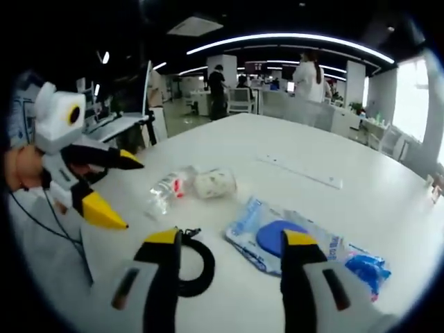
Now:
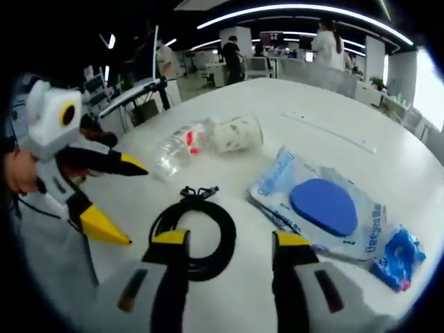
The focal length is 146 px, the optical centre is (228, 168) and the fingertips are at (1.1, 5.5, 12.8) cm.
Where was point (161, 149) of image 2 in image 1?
[152, 193]
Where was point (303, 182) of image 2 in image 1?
[267, 224]
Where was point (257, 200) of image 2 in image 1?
[230, 239]
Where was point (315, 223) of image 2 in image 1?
[275, 254]
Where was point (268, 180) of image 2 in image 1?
[239, 223]
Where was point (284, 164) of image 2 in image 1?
[252, 210]
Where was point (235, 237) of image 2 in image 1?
[214, 267]
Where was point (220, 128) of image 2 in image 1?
[201, 178]
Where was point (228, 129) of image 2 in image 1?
[208, 179]
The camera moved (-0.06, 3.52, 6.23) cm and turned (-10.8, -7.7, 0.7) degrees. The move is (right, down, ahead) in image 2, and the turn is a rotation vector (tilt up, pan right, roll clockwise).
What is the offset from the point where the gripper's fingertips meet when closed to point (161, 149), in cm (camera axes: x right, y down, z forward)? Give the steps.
Same point in image 1: (152, 193)
Lens distortion: too large to triangulate
Depth by eye ~ 24.0 cm
Right of the camera ~ -11.8 cm
Down from the camera ~ -3.4 cm
From the fingertips = (right, down, depth) - fingertips = (-11.8, -3.4, 24.0) - (1.1, 5.5, 12.8) = (-12.9, -8.9, 11.2) cm
Would closing now pinch that exact spot? no
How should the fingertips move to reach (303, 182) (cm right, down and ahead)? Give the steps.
Same point in image 1: (267, 224)
Lens distortion: too large to triangulate
Depth by eye ~ 19.1 cm
Right of the camera ~ 10.9 cm
Down from the camera ~ 2.1 cm
From the fingertips = (right, down, depth) - fingertips = (10.9, 2.1, 19.1) - (1.1, 5.5, 12.8) = (9.8, -3.4, 6.3) cm
Would closing now pinch that exact spot? no
